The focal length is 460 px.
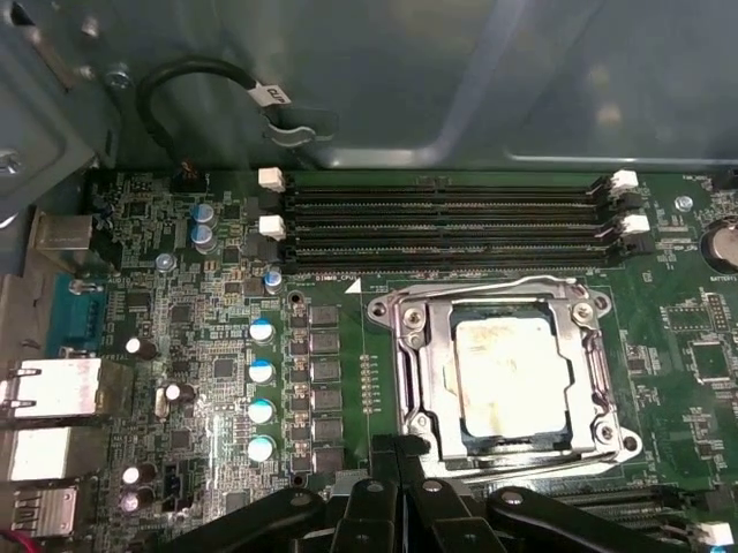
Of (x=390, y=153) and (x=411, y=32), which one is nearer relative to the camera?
(x=411, y=32)

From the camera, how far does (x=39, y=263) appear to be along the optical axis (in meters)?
0.149

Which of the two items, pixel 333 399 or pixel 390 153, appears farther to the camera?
pixel 390 153

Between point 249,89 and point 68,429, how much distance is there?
11.8 cm

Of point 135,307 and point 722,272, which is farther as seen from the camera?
point 722,272

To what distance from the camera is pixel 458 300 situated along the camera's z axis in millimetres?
180

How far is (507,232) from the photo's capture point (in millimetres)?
194

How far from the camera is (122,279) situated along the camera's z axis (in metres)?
0.173

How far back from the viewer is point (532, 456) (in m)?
0.166

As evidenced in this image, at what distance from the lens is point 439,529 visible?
0.090 m

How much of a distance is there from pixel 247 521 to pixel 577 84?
0.166 m

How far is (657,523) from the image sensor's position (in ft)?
0.539

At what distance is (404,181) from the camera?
0.646 ft

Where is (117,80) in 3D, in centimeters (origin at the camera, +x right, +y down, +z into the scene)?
(-7.6, -6.1, 13.8)

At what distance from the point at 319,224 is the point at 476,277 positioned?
68 mm

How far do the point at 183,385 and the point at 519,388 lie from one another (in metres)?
0.121

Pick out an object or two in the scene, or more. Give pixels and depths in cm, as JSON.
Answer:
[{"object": "cpu cover", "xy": [405, 346], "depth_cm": 17.3}]

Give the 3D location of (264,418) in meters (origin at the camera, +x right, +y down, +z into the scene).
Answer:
(-0.035, 0.047, 0.156)
